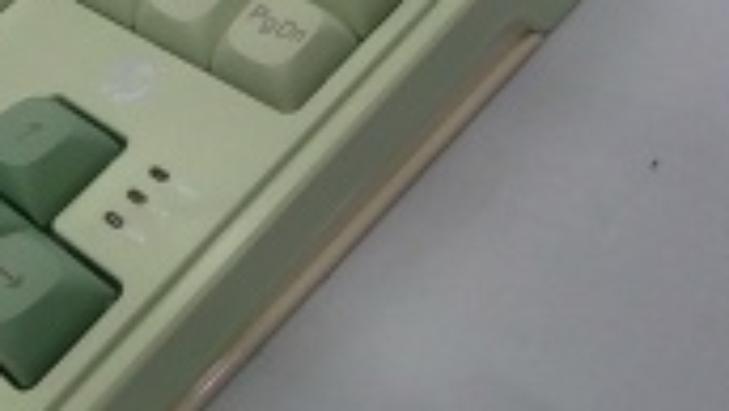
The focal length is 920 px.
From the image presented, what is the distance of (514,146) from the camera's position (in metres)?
0.167

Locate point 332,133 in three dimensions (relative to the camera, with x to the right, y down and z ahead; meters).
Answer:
(-0.005, -0.011, 0.141)

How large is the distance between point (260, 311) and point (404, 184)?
3.5 cm

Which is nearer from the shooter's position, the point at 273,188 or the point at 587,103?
the point at 273,188

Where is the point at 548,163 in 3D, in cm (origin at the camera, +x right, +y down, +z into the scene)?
(3.1, -0.8, 16.5)

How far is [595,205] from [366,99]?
4.3 centimetres

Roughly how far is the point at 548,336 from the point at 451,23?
0.169ft

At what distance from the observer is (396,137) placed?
0.501ft

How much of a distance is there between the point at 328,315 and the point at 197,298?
0.027m

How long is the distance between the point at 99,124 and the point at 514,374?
0.246ft

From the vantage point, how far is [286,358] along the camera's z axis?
0.146 metres

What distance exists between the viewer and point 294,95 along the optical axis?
143mm

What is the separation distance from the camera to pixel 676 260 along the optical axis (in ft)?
0.497

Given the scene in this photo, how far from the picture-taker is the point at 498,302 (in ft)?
0.489

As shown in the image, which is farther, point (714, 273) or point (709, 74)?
point (709, 74)

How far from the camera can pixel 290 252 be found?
14.2 cm

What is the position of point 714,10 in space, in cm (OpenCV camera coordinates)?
(6.5, -3.7, 18.3)

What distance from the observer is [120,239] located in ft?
0.433

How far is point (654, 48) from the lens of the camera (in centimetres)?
17.9
